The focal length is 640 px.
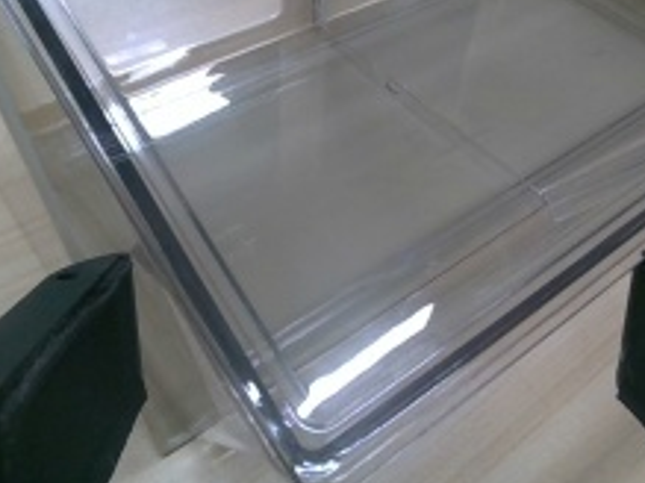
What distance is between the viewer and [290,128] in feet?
0.74

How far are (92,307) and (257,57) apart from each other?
0.613 ft

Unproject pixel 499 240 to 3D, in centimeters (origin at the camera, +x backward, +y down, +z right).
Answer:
(-19.8, 0.0, 5.5)

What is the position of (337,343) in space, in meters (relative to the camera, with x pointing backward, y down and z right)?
(-0.172, 0.027, 0.004)

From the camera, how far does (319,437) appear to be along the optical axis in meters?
0.07

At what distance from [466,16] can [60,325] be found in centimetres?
24.6

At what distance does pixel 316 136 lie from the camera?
0.22 m

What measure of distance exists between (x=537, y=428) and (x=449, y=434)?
0.02 metres

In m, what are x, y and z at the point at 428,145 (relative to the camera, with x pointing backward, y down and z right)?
(-0.222, -0.033, 0.037)

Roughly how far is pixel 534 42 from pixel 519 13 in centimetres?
2.3

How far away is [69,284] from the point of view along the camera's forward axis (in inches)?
3.34

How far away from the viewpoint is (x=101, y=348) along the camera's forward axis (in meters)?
0.08

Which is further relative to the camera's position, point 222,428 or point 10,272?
point 10,272

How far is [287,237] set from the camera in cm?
19.3

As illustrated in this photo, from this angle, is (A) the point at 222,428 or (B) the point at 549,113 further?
(B) the point at 549,113

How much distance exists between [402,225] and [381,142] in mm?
37

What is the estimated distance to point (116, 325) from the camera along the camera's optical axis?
8.7cm

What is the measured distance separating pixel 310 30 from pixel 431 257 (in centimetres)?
12.2

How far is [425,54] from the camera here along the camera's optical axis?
257mm

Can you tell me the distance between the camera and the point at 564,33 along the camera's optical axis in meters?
0.27

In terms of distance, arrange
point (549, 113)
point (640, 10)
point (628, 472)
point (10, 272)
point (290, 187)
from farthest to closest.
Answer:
1. point (640, 10)
2. point (549, 113)
3. point (290, 187)
4. point (10, 272)
5. point (628, 472)

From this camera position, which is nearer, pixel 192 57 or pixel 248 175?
pixel 248 175

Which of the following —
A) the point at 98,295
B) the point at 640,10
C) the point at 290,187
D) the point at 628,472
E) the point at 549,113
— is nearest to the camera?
the point at 98,295
